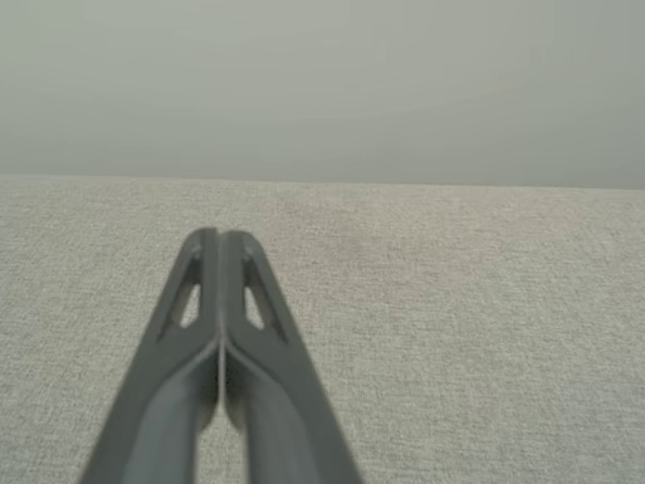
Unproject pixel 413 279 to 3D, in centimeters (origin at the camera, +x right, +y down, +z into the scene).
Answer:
(4.5, 1.9, 33.8)

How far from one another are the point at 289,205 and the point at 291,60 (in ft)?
0.722

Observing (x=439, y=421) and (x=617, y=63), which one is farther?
(x=617, y=63)

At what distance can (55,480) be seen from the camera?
223 millimetres

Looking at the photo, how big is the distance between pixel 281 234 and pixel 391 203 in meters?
0.079

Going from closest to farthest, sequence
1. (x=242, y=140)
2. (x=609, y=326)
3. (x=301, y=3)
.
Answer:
(x=609, y=326) → (x=301, y=3) → (x=242, y=140)

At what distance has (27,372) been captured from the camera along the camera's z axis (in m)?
0.262

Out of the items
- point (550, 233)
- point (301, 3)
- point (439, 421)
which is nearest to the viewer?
point (439, 421)

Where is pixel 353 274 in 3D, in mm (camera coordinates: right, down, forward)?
(15, 17, 338)

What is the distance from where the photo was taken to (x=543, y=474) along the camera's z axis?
25.0 cm

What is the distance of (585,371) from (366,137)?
0.354m

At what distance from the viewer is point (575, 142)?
61.1 cm

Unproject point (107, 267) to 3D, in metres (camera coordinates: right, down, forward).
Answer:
(-0.117, 0.014, 0.326)

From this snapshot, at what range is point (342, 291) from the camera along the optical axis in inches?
12.82

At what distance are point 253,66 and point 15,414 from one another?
40.4 cm

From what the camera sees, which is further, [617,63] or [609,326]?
[617,63]

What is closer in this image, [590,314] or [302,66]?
[590,314]

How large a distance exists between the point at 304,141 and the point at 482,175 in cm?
17.1

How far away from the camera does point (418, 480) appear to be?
0.795ft

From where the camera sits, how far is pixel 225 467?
0.773 feet

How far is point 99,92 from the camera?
58.3cm

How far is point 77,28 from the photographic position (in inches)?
21.53

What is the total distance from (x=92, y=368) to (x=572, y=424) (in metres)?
0.197
